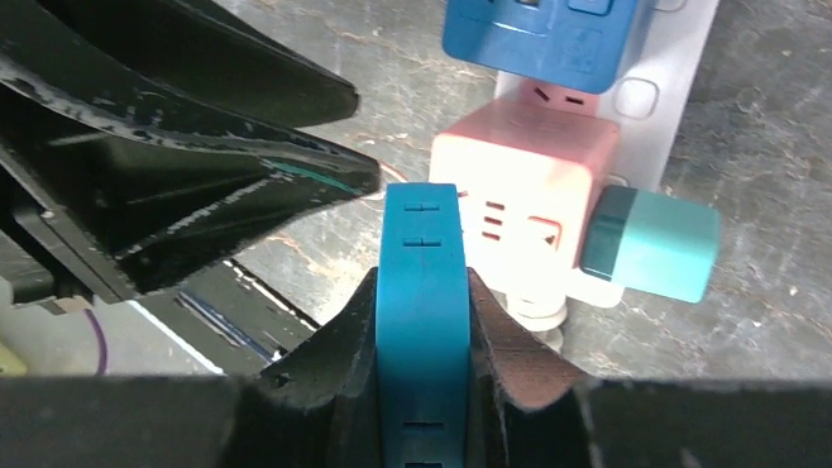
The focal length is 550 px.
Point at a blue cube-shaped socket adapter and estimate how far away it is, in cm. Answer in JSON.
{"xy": [424, 297], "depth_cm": 9.6}
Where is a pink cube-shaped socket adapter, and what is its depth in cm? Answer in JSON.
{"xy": [525, 154], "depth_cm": 18.8}
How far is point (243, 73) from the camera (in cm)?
16.8
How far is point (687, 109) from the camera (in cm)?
24.2
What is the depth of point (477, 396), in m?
0.079
